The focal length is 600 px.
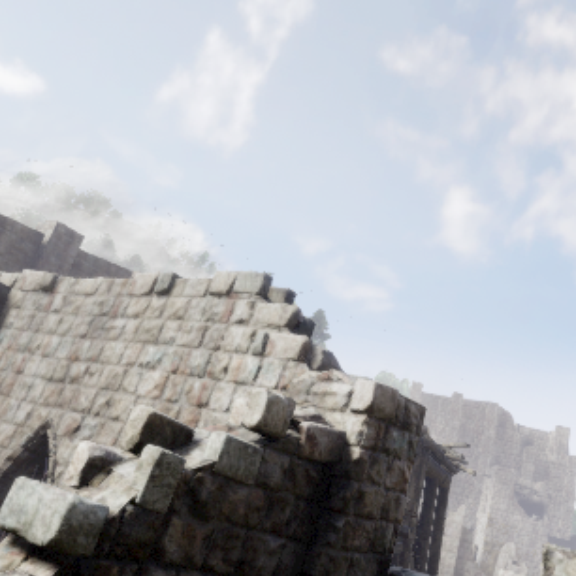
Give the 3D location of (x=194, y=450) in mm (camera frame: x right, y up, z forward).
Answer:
(-813, -1526, 5872)

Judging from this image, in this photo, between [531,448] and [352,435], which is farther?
[531,448]

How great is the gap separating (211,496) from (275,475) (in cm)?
80

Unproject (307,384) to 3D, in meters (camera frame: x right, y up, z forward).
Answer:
(0.30, -1.22, 7.59)

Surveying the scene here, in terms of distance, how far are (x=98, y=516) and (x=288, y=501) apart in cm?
216

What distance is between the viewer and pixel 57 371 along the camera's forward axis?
11509 mm

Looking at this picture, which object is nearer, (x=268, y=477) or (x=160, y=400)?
(x=268, y=477)

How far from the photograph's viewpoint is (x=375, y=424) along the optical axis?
6.95 metres

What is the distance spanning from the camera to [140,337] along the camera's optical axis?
10.4 metres

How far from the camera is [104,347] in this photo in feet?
35.9

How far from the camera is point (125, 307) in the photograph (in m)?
11.1

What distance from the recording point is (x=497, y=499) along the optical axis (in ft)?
187

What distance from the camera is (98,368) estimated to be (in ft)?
35.3

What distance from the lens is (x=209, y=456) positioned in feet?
18.8

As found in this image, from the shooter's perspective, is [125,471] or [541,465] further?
[541,465]

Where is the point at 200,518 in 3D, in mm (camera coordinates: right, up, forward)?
(-716, -2034, 5547)

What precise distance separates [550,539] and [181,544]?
66531 mm

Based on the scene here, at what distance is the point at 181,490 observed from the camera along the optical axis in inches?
213

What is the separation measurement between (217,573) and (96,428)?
495 centimetres

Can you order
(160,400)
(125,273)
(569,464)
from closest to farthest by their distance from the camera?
1. (160,400)
2. (125,273)
3. (569,464)

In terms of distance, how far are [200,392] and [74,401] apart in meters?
2.83

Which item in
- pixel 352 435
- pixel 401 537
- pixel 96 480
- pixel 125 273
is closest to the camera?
pixel 96 480

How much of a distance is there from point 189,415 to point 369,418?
124 inches
